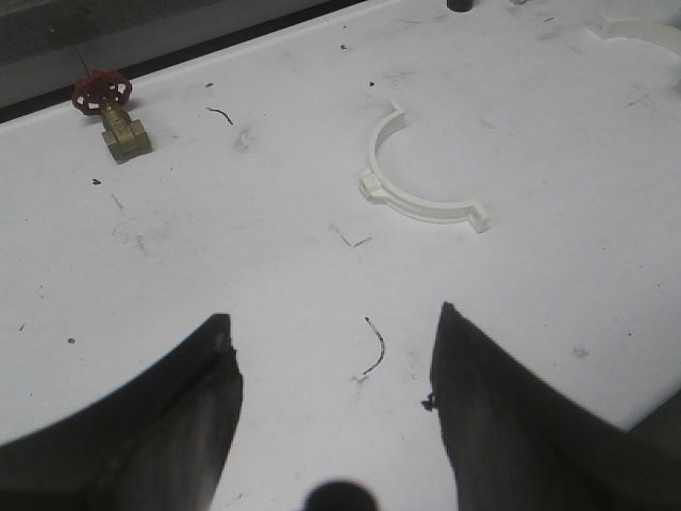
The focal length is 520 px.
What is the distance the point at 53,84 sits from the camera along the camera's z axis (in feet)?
1.620

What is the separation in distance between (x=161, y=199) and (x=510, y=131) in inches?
12.51

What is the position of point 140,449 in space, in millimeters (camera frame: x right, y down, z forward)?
(-26, 29, 69)

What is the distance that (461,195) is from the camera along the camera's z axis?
0.442m

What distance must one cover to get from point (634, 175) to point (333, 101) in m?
0.278

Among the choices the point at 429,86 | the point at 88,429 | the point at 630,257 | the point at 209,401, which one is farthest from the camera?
the point at 429,86

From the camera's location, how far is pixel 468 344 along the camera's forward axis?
102mm

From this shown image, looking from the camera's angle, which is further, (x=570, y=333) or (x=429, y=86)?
(x=429, y=86)

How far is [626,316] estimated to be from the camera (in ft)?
1.244

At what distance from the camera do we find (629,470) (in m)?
0.063

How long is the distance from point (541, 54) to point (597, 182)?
0.581ft

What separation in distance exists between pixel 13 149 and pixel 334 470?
385 millimetres

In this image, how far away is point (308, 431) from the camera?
1.083 feet

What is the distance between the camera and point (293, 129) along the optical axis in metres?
0.483

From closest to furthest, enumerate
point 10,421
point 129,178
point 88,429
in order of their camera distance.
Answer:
point 88,429 < point 10,421 < point 129,178

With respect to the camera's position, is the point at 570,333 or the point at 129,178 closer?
the point at 570,333

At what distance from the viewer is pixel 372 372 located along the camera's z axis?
0.353 meters

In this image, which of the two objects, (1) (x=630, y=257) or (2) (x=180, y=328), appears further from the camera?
(1) (x=630, y=257)

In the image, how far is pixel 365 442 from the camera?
12.87 inches

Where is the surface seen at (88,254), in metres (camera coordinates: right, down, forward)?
(-0.193, 0.018, 0.402)

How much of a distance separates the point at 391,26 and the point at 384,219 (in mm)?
267

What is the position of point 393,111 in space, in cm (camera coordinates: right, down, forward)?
(4.8, -11.2, 48.4)

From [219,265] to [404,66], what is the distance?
0.947 feet
